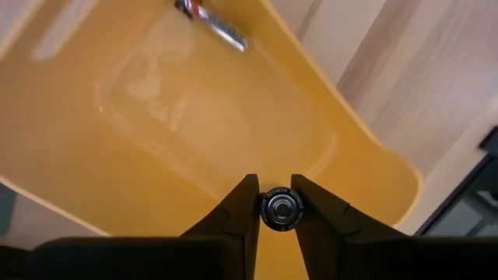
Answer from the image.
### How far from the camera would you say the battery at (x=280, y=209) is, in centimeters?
8 centimeters

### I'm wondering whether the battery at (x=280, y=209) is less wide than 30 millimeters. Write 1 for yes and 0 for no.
1

